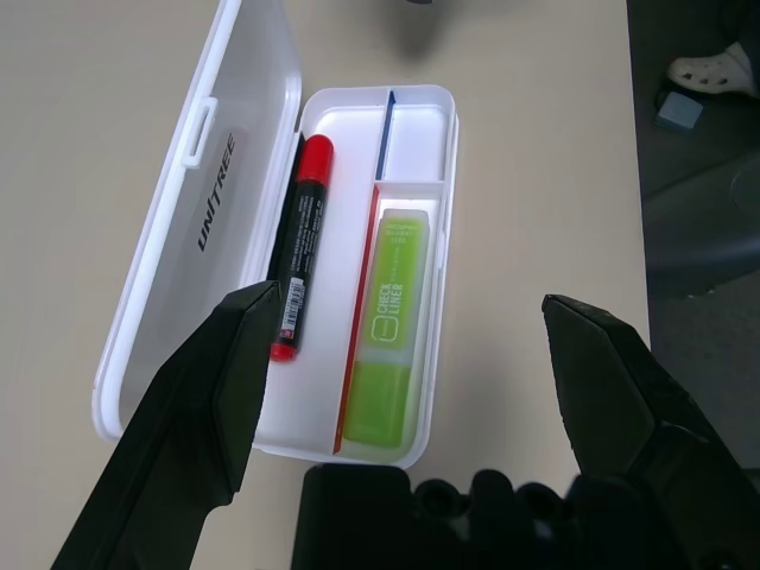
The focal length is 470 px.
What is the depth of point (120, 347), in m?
0.139
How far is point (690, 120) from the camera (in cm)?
104.2
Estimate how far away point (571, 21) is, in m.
0.267
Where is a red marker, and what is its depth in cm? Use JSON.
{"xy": [312, 178], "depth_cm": 24.6}
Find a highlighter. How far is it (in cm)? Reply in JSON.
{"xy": [378, 392], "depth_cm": 20.1}
